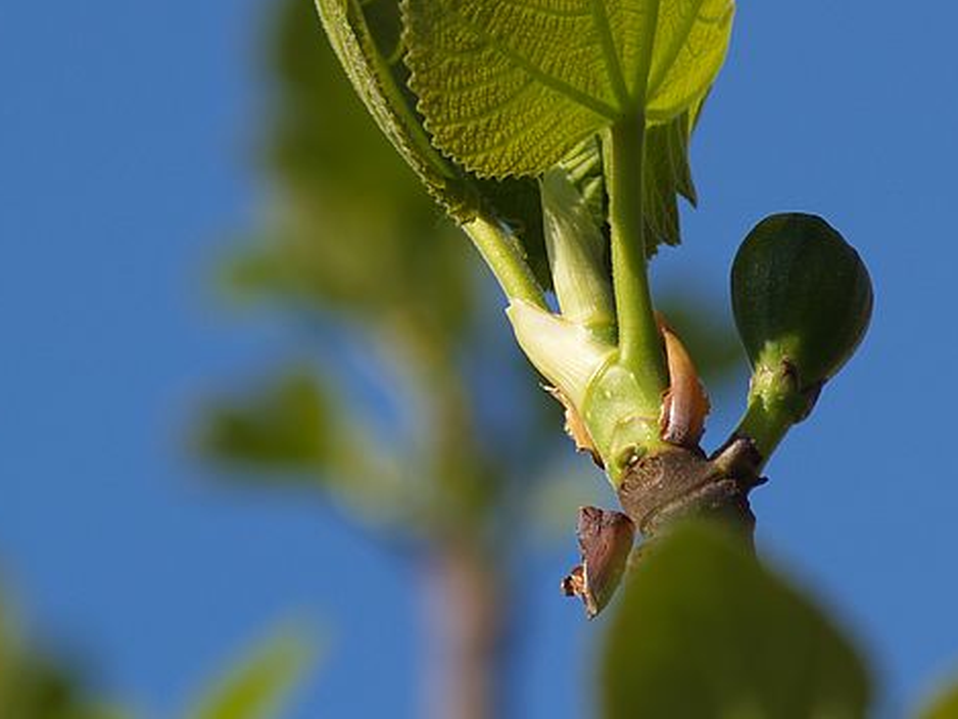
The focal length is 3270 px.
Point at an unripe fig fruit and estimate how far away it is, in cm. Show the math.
Pixel: (799, 299)
Opposite edges: (791, 213), (809, 397)
Size in the image = √((809 − 791)² + (397 − 213)²) = 185 px
Real size ≈ 2.0 cm
Depth = focal length × real size ÷ size in the image = 3270 × 2.0 ÷ 185 = 35.4 cm
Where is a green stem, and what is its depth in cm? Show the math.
Pixel: (632, 254)
Opposite edges: (619, 121), (652, 399)
Size in the image = √((652 − 619)² + (399 − 121)²) = 280 px
Real size ≈ 3.0 cm
Depth = focal length × real size ÷ size in the image = 3270 × 3.0 ÷ 280 = 35.0 cm
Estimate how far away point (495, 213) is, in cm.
37.3
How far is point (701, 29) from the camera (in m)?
0.357
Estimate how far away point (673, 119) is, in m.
0.370
